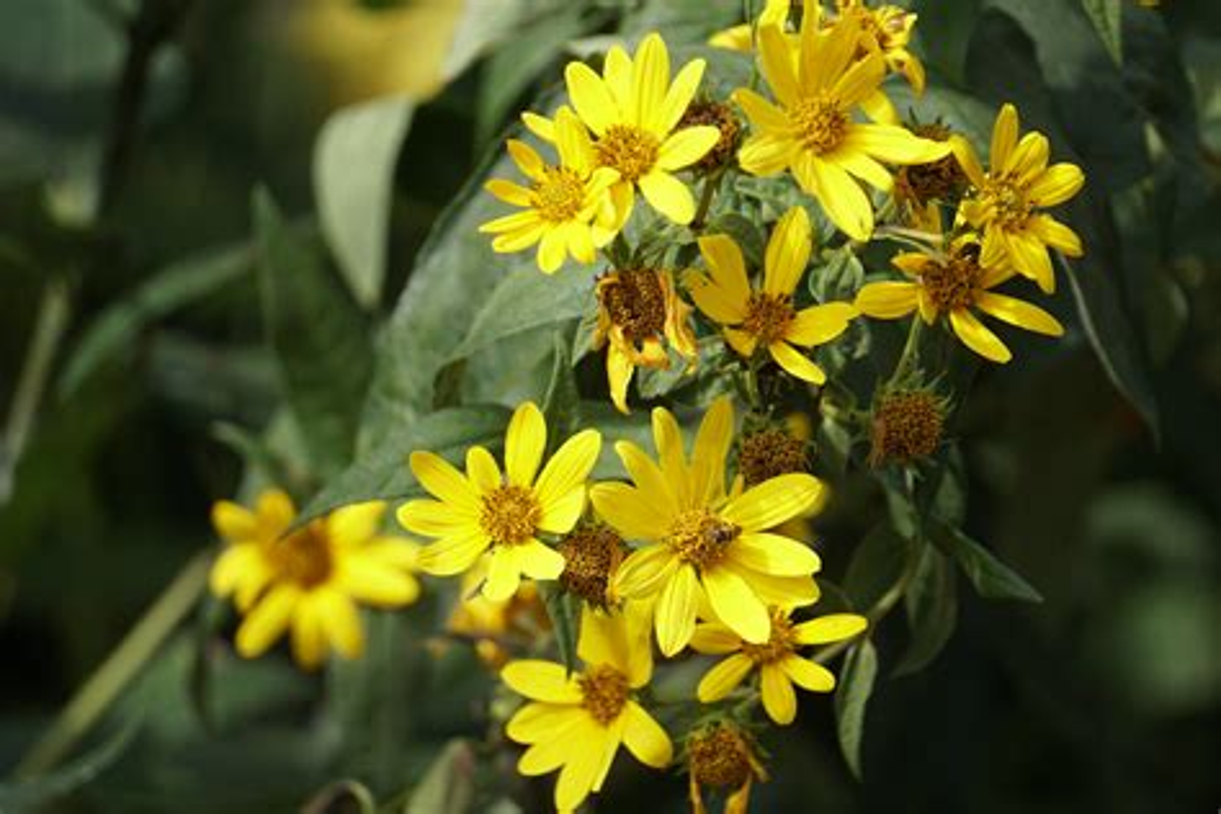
> Is the yellow petal at (774, 501) farther from the camera than the green stem at (117, 671), or is it the other way around?
(A) the green stem
(B) the yellow petal
(A) the green stem
> State how much farther from the camera the green leaf at (312, 338) is than the flower center at (591, 562).
(A) 137 millimeters
(B) 228 millimeters
(C) 82 millimeters
(D) 50 millimeters
(B) 228 millimeters
> does the camera sit more than 1400 millimeters from pixel (1170, 124)
(A) No
(B) Yes
(A) No
